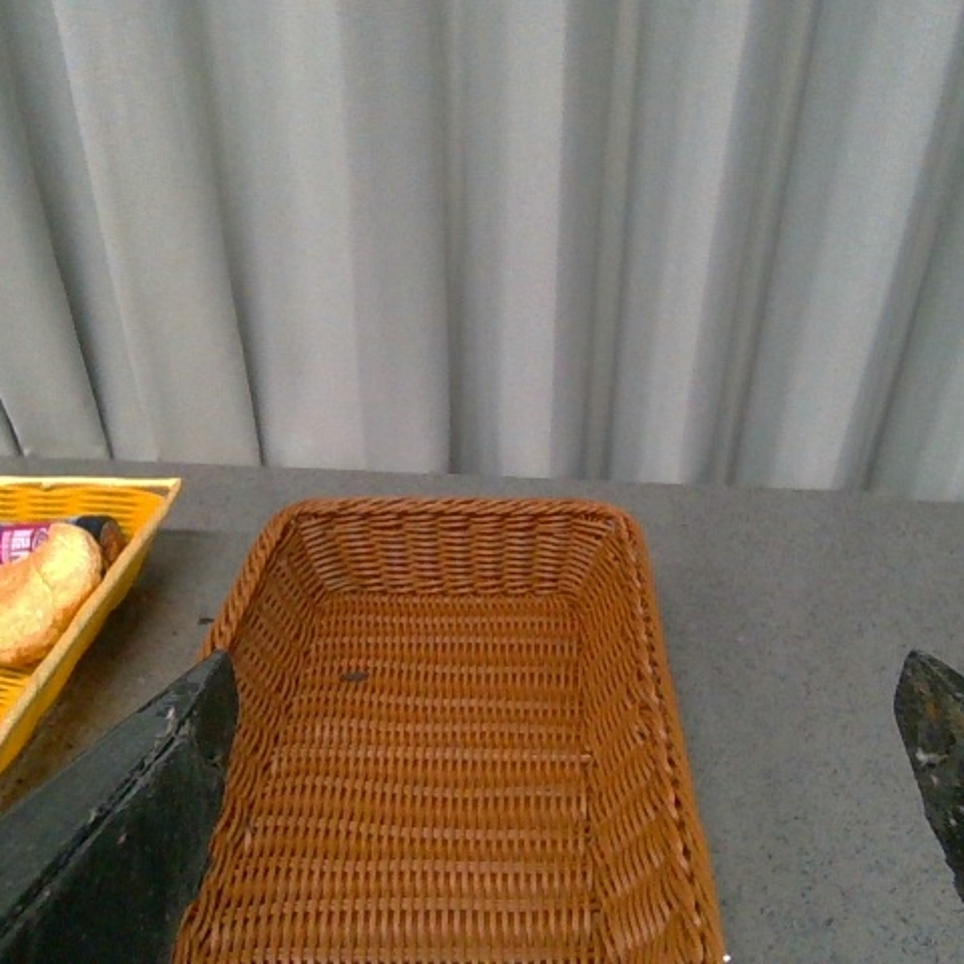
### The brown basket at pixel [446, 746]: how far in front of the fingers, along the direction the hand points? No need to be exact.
Approximately 23cm.

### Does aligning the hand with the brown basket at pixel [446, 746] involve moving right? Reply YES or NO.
NO.

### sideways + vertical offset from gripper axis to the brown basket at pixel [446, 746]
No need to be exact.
Left by 3cm, down by 26cm.

